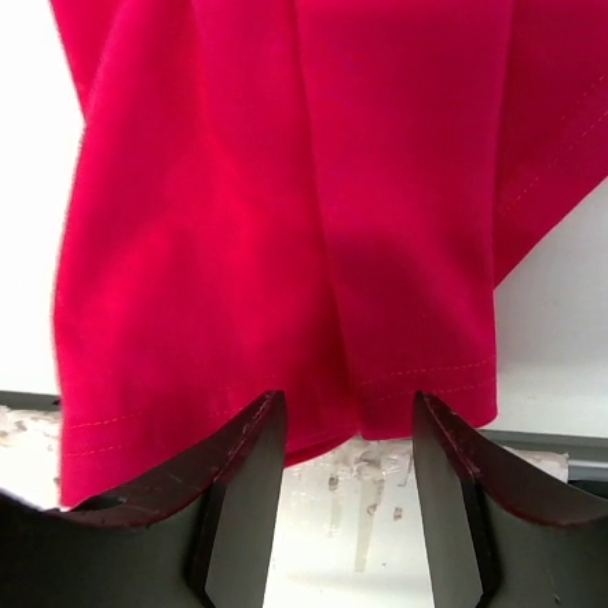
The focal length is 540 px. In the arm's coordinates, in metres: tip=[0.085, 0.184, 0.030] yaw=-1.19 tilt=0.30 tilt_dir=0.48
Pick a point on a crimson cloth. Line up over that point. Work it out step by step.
Crimson cloth: pixel (314, 185)
Spot straight below the gripper: (348, 385)
Offset right in the picture ≈ -0.008 m
Offset up in the picture ≈ 0.055 m
Picture right, in the arm's axes = (cos(yaw), sin(yaw)) = (cos(-1.19), sin(-1.19)) = (0.372, -0.928)
Picture up, in the arm's axes = (-sin(yaw), cos(yaw)) = (0.928, 0.372)
Move = offset right × picture right + offset up × picture up = -0.008 × (0.372, -0.928) + 0.055 × (0.928, 0.372) = (0.048, 0.028) m
New position = tip + move = (0.085, 0.184) + (0.048, 0.028) = (0.133, 0.212) m
Distance to move = √(0.048² + 0.028²) = 0.056 m
Lined up to begin with (within 0.02 m)? 0.056 ≥ 0.02, so no
